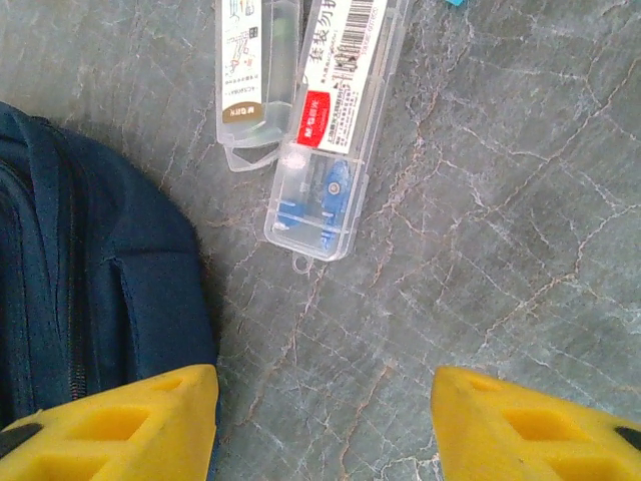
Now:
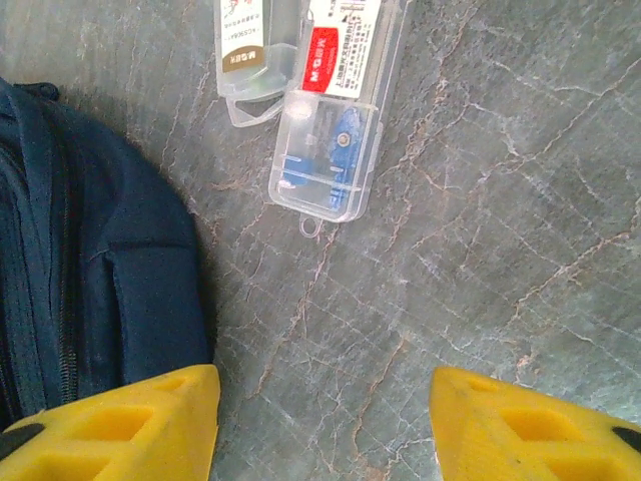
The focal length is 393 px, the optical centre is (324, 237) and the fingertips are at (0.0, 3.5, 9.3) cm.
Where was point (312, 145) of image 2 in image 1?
[305, 192]
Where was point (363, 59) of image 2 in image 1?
[351, 121]
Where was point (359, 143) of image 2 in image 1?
[348, 192]
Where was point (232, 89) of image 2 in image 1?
[231, 138]
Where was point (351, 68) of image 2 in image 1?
[341, 128]
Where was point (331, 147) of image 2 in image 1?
[322, 194]
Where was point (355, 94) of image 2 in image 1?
[344, 150]
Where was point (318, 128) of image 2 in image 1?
[311, 177]
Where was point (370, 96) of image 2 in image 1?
[357, 152]
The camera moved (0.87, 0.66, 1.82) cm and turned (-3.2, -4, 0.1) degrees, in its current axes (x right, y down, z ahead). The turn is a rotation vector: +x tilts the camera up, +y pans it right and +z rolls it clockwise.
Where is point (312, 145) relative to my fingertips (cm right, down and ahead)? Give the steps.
Same point in image 1: (305, 192)
Lens distortion: small
With the camera's turn undone = (305, 192) rotated by (3.2, 4, -0.1) degrees = (332, 170)
Disparity in y = 170 - 145 = 25 px
Pixels from centre = 170 - 237 = -67 px
Depth = (focal length * move down - pixels from centre * move ahead) / disparity = (393 * 0.66 - (-67) * 1.82) / 25 = (259.38 - (-121.94)) / 25 = 381.32 / 25 = 15.3 cm
Right of the camera = (x - centre x) * depth / focal length = (312 - 324) * 15.3 / 393 = -0.5 cm
Down from the camera = (y - centre y) * depth / focal length = (145 - 237) * 15.3 / 393 = -3.6 cm
Offset = (right, down, depth) - fingertips = (-0.5, -3.6, 15.3) - (0.0, 3.5, 9.3) = (-0.5, -7.1, 6.0) cm
Would closing now pinch that exact spot? no
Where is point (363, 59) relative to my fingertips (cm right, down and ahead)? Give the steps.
Same point in image 1: (351, 121)
Lens distortion: small
With the camera's turn undone = (351, 121) rotated by (3.2, 4, -0.1) degrees = (379, 96)
Disparity in y = 96 - 59 = 37 px
Pixels from centre = 96 - 237 = -141 px
Depth = (focal length * move down - pixels from centre * move ahead) / disparity = (393 * 0.66 - (-141) * 1.82) / 37 = (259.38 - (-256.62)) / 37 = 516 / 37 = 13.9 cm
Right of the camera = (x - centre x) * depth / focal length = (363 - 324) * 13.9 / 393 = 1.4 cm
Down from the camera = (y - centre y) * depth / focal length = (59 - 237) * 13.9 / 393 = -6.3 cm
Offset = (right, down, depth) - fingertips = (1.4, -6.3, 13.9) - (0.0, 3.5, 9.3) = (1.4, -9.8, 4.6) cm
Would closing now pinch that exact spot? no
